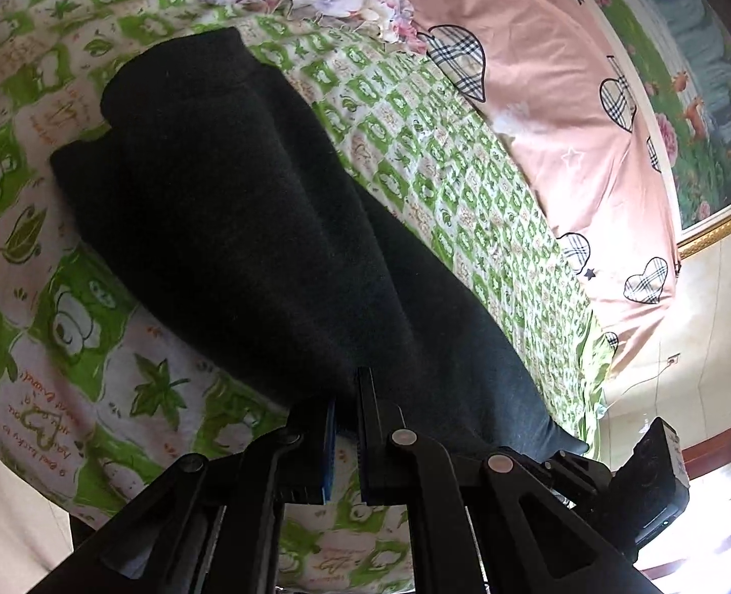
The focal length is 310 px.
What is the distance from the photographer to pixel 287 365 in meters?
0.10

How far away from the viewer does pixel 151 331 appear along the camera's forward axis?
9.7cm

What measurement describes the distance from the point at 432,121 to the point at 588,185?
1.459 ft

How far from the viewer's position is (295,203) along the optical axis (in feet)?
0.35

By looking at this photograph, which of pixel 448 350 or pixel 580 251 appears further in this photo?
pixel 580 251

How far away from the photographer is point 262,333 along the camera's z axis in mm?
99

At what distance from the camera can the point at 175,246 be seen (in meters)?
0.08

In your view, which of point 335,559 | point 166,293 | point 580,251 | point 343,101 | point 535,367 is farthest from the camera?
point 580,251

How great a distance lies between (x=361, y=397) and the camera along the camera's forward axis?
0.10 m

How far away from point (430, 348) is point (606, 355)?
3.346 feet

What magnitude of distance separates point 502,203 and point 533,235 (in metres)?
0.14

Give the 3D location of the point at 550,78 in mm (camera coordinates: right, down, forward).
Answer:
(372, -422, 416)

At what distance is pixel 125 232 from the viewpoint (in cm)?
8.2

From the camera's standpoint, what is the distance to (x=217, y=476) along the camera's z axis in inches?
2.38

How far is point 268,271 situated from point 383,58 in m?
0.41

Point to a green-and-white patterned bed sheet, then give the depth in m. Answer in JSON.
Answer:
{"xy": [432, 168], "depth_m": 0.343}

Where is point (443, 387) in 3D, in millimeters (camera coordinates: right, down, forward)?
(52, 59, 195)

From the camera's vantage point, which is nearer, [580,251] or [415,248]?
[415,248]
